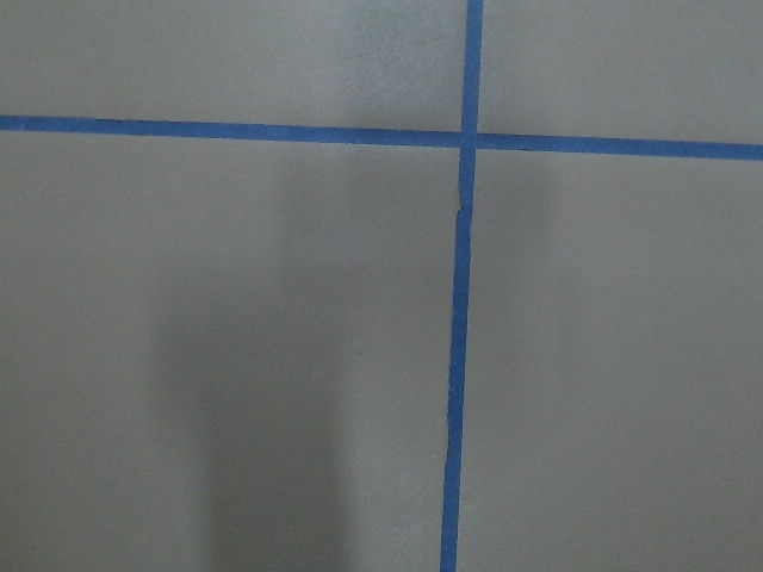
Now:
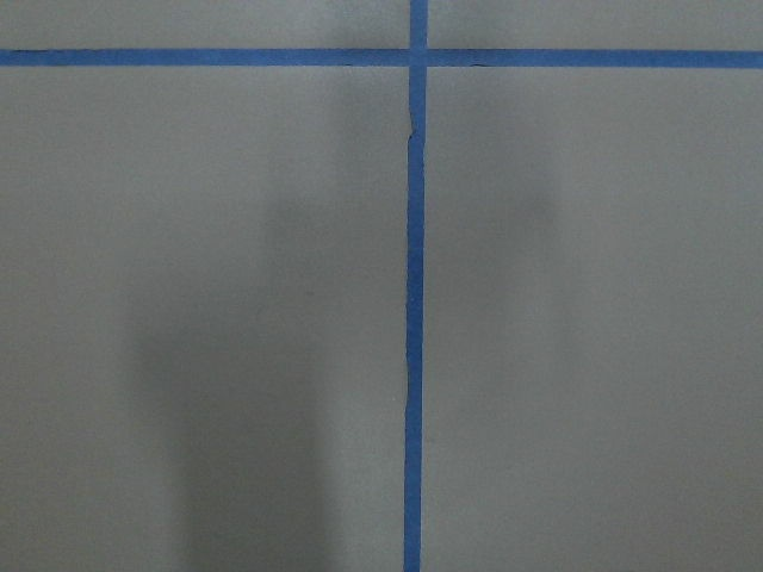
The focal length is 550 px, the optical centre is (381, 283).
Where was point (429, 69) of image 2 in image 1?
[479, 151]
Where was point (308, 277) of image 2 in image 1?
[357, 338]
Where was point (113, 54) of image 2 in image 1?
[188, 126]
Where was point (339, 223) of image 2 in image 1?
[389, 289]
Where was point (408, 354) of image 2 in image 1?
[449, 415]
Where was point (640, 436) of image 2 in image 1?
[667, 503]
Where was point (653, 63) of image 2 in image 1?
[686, 153]
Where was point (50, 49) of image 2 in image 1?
[130, 119]
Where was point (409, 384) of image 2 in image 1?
[449, 443]
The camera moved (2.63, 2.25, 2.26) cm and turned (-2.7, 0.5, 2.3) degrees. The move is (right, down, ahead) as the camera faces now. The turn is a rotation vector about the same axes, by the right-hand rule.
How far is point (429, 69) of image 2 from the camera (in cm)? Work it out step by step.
Same point in image 1: (479, 151)
Lens distortion: small
Corrected for the turn = (479, 151) rotated by (2.7, -0.5, -2.3) degrees = (469, 120)
Parallax in y = 120 − 69 = 51 px
Pixels from centre = 120 − 283 = -163 px
Depth = (focal length × move down − pixels from centre × move ahead) ÷ parallax = (550 × 2.25 − (-163) × 2.26) ÷ 51 = (1237.5 − (-368.38)) ÷ 51 = 1605.88 ÷ 51 = 31.5 cm
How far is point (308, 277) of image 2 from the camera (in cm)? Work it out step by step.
Same point in image 1: (357, 338)
Lens distortion: small
Corrected for the turn = (357, 338) rotated by (2.7, -0.5, -2.3) degrees = (354, 313)
Parallax in x = 354 − 308 = 46 px
Pixels from centre = 354 − 381 = -27 px
Depth = (focal length × move right − pixels from centre × move ahead) ÷ parallax = (550 × 2.63 − (-27) × 2.26) ÷ 46 = (1446.5 − (-61.02)) ÷ 46 = 1507.52 ÷ 46 = 32.8 cm
